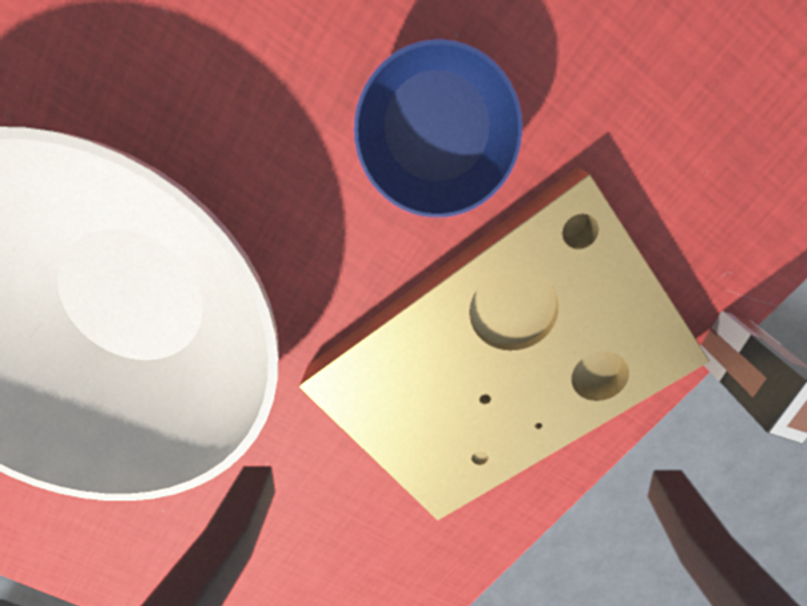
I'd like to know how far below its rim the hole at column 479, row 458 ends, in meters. 0.004
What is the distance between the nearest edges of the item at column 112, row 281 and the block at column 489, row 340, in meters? 0.026
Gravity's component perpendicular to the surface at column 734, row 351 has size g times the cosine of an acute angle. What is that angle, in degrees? 90
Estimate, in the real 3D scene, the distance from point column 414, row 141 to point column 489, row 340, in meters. 0.123
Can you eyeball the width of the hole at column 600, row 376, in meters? 0.035
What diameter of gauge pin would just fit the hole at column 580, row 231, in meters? 0.020
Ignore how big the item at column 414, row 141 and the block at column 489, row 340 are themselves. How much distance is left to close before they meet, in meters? 0.026
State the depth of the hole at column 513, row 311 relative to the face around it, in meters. 0.008
